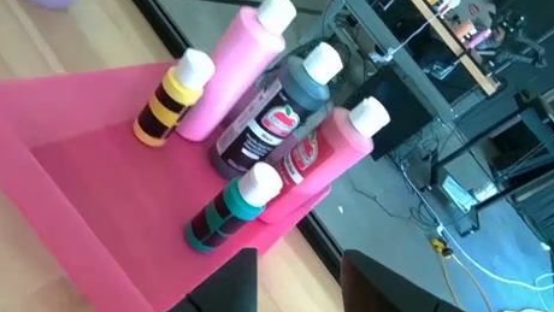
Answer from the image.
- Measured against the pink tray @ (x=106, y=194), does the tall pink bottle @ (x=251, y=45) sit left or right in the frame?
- right
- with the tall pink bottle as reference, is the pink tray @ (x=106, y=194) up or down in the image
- down
